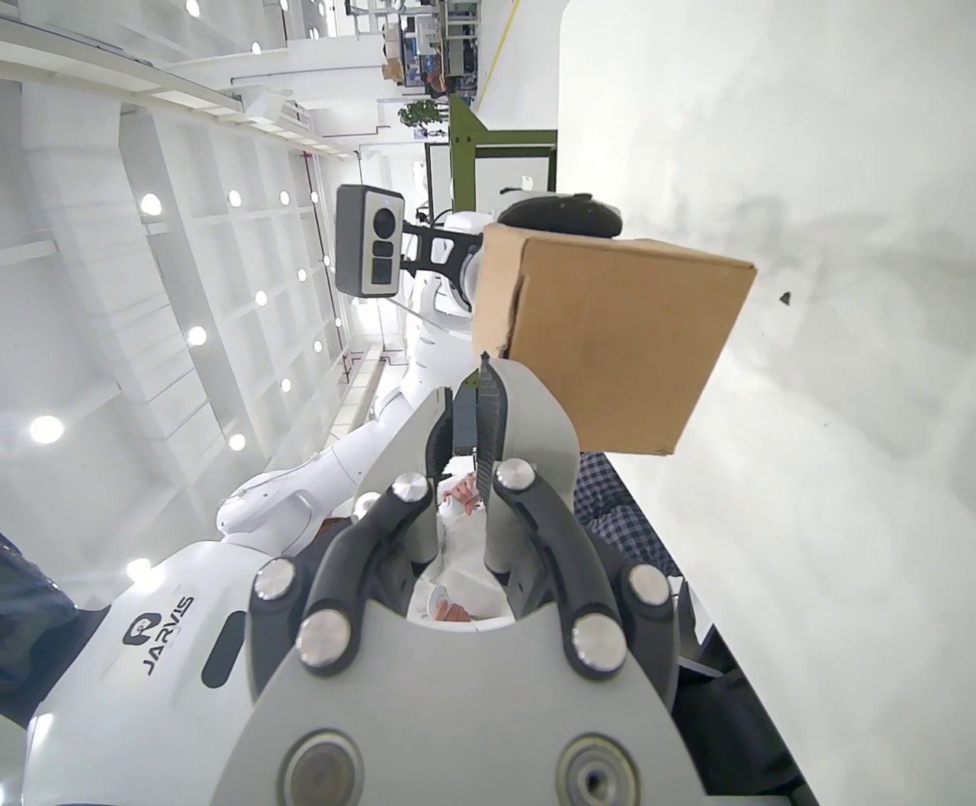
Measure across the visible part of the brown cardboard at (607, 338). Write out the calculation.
Physical size ≈ 8.9 cm
Edge pixels: (591, 450), (622, 241)
Size in pixels = √((622 - 591)² + (450 - 241)²) = 211 px
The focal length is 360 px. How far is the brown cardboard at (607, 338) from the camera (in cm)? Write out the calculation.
Distance = focal length × physical size / size in pixels = 360 × 8.9 / 211 = 15.2 cm
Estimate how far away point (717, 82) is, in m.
0.23
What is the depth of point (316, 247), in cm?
598.3
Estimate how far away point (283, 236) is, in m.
5.15
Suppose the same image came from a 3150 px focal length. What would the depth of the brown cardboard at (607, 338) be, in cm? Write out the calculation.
Distance = focal length × physical size / size in pixels = 3150 × 8.9 / 211 = 132.9 cm
